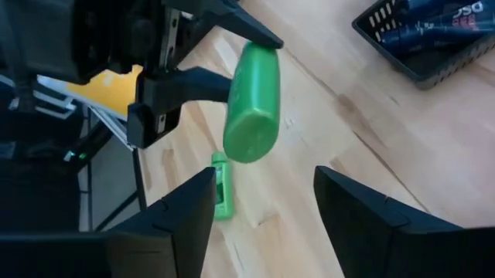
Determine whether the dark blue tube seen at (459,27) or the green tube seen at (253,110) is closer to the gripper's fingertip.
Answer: the green tube
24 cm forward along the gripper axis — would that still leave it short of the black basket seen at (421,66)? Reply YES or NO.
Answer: NO
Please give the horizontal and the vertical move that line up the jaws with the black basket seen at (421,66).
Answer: right 18.1 cm / up 3.3 cm
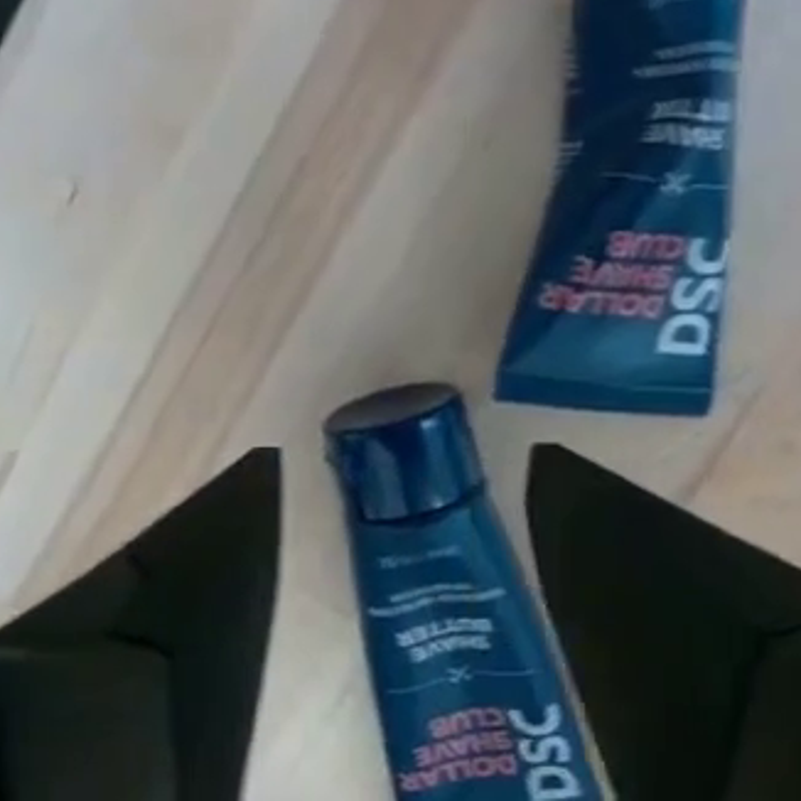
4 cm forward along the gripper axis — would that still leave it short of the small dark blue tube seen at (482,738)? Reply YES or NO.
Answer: NO
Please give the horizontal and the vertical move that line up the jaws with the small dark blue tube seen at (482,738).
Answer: right 1.7 cm / down 7.4 cm
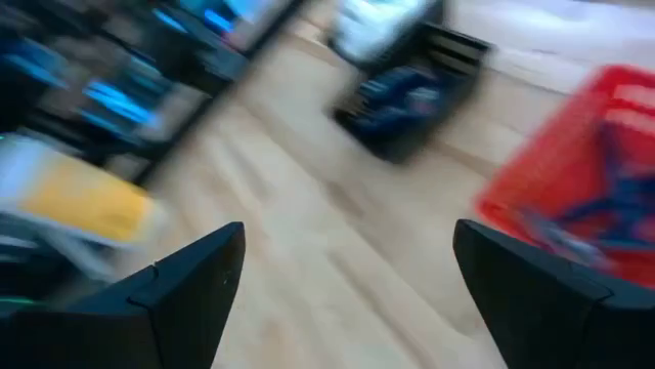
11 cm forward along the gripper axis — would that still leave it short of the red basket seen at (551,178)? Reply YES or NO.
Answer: YES
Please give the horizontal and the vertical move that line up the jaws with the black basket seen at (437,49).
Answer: right 11.7 cm / up 6.5 cm
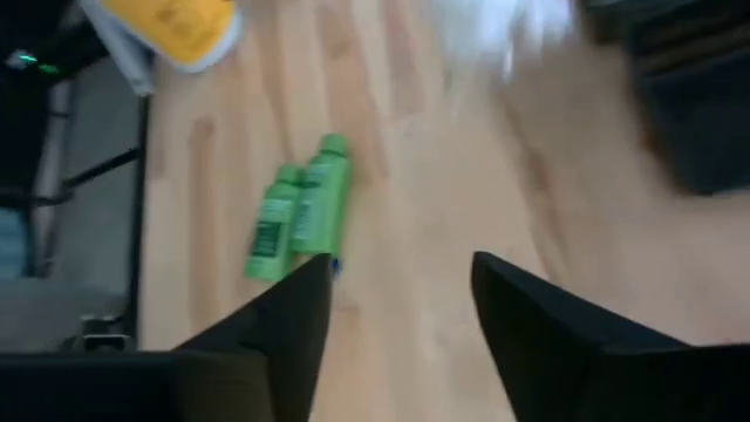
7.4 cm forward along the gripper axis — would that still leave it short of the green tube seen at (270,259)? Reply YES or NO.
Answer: YES
